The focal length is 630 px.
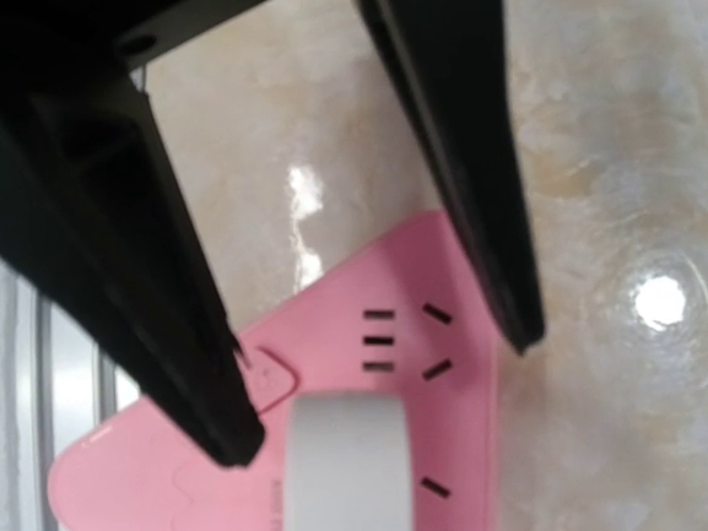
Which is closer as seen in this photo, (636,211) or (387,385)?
(387,385)

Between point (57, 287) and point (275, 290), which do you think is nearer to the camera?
point (57, 287)

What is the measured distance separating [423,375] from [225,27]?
14.9cm

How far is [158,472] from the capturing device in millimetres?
148

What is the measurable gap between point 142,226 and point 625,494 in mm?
142

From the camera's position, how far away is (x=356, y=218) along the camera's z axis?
0.634ft

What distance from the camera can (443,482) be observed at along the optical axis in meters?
0.144

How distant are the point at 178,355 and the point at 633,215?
0.456 feet

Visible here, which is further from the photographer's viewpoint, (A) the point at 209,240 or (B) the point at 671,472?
(A) the point at 209,240

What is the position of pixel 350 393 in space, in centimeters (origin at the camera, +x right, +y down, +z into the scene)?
(-0.1, 1.9, 9.4)

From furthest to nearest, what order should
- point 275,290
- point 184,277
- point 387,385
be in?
point 275,290 → point 387,385 → point 184,277

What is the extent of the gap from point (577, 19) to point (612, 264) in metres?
0.079

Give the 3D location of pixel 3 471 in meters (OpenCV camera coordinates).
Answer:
(-0.133, 0.079, 0.213)

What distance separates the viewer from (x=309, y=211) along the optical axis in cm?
19.8

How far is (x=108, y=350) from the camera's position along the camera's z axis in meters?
0.077

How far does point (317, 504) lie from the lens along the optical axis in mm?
76

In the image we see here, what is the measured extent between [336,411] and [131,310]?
3.1 centimetres

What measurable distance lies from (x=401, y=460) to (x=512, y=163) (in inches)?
1.56

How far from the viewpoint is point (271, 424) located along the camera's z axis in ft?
0.485

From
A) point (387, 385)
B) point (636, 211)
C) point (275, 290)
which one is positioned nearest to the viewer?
point (387, 385)

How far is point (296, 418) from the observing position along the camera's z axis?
0.278 ft

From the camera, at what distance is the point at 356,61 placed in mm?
203

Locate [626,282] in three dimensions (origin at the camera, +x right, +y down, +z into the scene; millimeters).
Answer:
(77, 5, 169)
